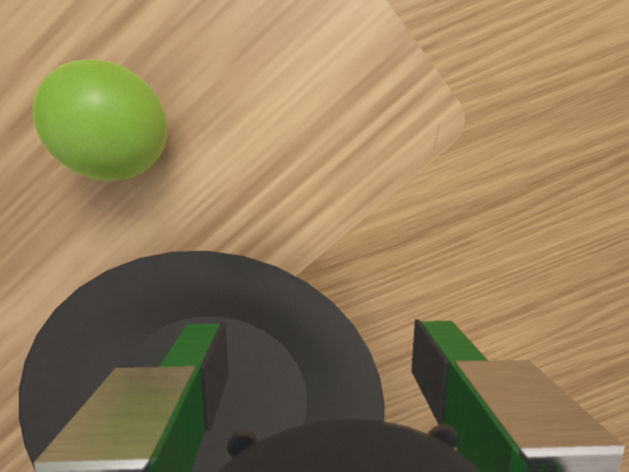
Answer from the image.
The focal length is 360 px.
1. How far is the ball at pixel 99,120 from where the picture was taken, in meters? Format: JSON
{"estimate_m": 0.117}
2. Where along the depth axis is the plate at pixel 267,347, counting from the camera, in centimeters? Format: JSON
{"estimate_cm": 17.6}
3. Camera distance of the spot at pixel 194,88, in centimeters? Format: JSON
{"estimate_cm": 15.4}
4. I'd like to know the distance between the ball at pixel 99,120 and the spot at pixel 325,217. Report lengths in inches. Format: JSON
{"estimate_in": 3.7}
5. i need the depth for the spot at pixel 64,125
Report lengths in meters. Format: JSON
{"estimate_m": 0.115}
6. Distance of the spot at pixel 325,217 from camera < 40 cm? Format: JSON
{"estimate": true}
